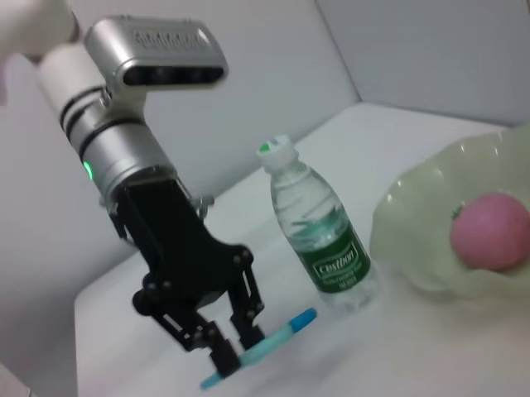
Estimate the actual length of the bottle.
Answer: 18.1 centimeters
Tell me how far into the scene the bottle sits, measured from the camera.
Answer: 43.5 centimeters
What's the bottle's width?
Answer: 5.9 centimeters
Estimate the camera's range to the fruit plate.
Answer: 48.8 centimeters
